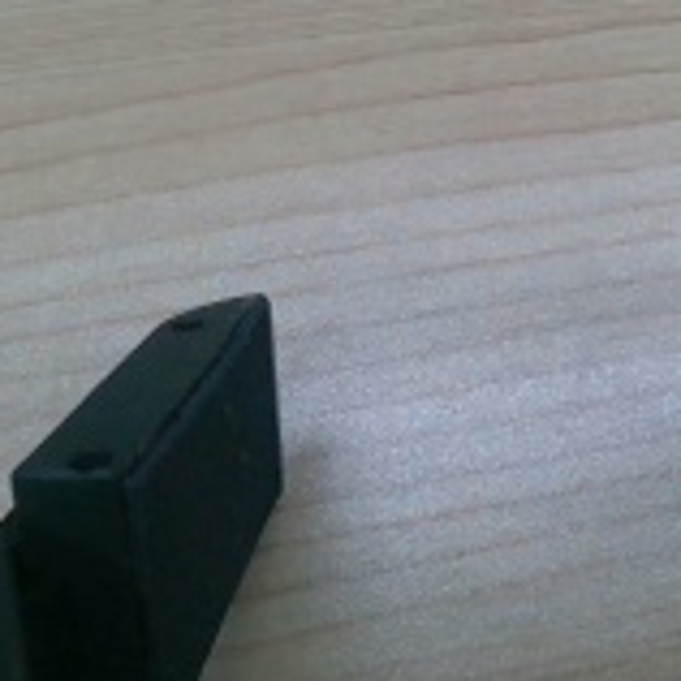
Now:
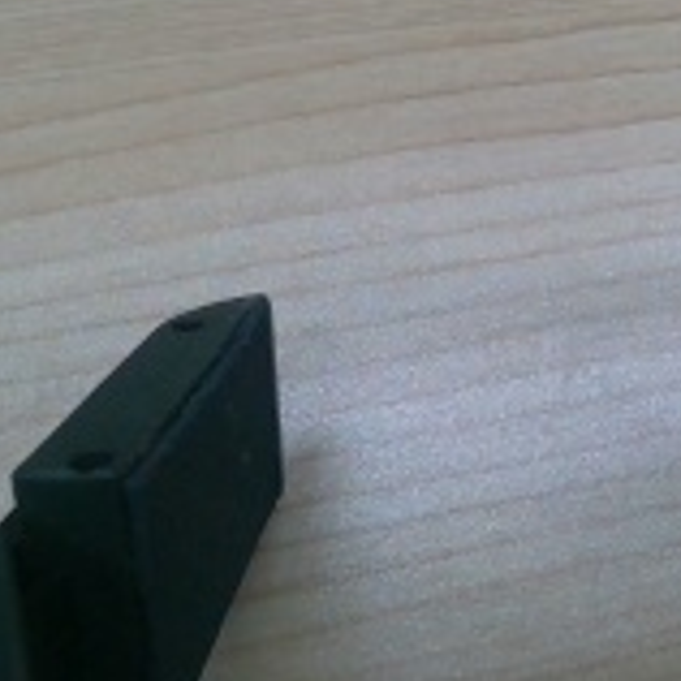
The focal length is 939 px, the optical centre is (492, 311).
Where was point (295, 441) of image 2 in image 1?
[306, 440]
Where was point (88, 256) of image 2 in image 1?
[103, 252]
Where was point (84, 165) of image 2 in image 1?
[98, 162]
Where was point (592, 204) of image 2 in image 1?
[606, 204]
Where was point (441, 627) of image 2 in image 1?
[454, 625]
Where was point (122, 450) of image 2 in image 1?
on the gripper
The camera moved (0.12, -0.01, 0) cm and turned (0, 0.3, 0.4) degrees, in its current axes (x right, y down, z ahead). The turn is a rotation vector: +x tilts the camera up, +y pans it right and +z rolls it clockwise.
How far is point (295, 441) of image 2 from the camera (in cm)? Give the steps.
Same point in image 1: (306, 440)
Lens distortion: small
With the camera's turn undone = (306, 440) rotated by (0, -0.3, -0.4) degrees = (302, 441)
Disparity in x = 302 − 295 = 7 px, too small to triangulate
Depth ≈ 11.3 cm
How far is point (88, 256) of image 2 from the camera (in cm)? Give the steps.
Same point in image 1: (103, 252)
Lens distortion: small
With the camera's turn undone = (103, 252) rotated by (0, -0.3, -0.4) degrees = (97, 255)
Disparity in x = 97 − 88 = 9 px, too small to triangulate
Depth ≈ 12.5 cm
